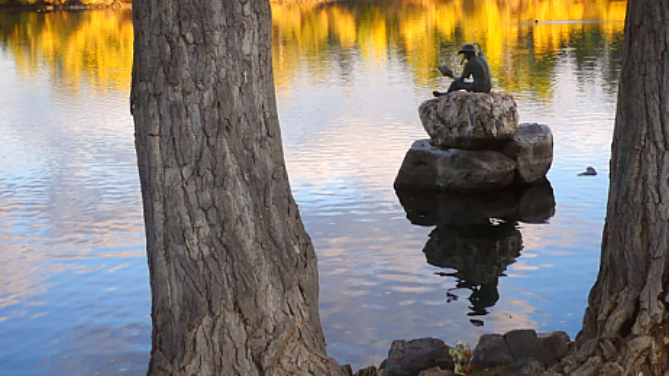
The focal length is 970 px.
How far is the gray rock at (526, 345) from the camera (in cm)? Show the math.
Edges: (504, 333), (547, 364)
True size ≈ 30.1 cm
Size in the image = √((547 − 504)² + (364 − 333)²) = 53 px
Depth = focal length × true size / size in the image = 970 × 30.1 / 53 = 550.9 cm
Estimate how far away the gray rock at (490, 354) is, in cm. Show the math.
Edges: (471, 360), (514, 360)
True size ≈ 24.4 cm
Size in the image = 514 − 471 = 43 px
Depth = focal length × true size / size in the image = 970 × 24.4 / 43 = 550.4 cm
